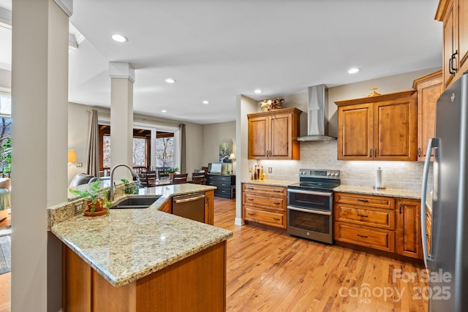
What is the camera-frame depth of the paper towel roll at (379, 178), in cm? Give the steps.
Edges: (379, 166), (379, 188)
True size across the line of sight ≈ 32.3 cm
Size in pixels = 188 − 166 = 22 px
Focal length ≈ 210 px
Distance from the camera = focal length × true size ÷ size in pixels = 210 × 32.3 ÷ 22 = 308.3 cm
